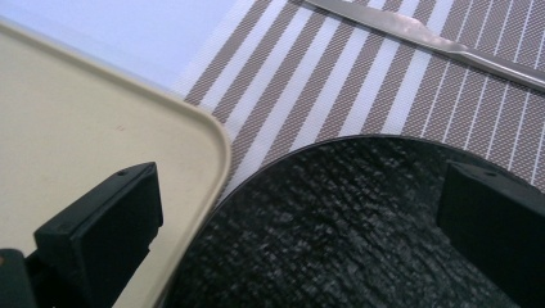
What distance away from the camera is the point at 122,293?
146 millimetres

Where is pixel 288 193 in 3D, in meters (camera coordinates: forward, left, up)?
(0.143, -0.008, -0.020)

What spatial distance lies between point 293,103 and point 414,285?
12.1 centimetres

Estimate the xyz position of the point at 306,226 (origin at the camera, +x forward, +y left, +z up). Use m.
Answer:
(0.141, -0.017, -0.037)

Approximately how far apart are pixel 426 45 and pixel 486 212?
0.509 ft

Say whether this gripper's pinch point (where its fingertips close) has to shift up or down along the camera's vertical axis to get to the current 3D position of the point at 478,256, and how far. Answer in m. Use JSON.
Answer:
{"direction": "down", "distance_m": 0.021}

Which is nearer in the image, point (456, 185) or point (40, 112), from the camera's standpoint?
point (456, 185)

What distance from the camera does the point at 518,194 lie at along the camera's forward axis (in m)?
0.068

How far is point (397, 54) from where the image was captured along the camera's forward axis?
0.631ft

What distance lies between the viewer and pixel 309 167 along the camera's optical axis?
0.146m

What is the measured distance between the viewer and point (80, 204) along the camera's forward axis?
66mm

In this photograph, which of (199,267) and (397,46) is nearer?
(199,267)

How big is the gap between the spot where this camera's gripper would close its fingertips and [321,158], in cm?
3.8

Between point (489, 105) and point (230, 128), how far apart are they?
16.5cm

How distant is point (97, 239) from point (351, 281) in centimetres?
11.5

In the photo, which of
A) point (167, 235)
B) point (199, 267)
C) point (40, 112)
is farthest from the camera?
point (40, 112)

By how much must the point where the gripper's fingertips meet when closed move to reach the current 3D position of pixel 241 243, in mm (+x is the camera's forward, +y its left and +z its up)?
(24, 24, -37)

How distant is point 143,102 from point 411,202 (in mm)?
173

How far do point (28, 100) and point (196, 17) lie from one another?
131 mm

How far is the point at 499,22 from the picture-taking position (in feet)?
0.653

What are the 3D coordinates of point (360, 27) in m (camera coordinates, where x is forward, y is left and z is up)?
(0.202, -0.064, 0.092)

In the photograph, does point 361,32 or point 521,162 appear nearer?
point 521,162

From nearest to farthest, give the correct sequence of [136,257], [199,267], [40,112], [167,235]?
[136,257] < [199,267] < [167,235] < [40,112]

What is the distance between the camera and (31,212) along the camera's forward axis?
0.164m

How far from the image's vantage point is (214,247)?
134 millimetres

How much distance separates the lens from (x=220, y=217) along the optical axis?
0.450 ft

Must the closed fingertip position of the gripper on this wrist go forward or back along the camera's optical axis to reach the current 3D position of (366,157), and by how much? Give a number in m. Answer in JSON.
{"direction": "forward", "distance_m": 0.034}
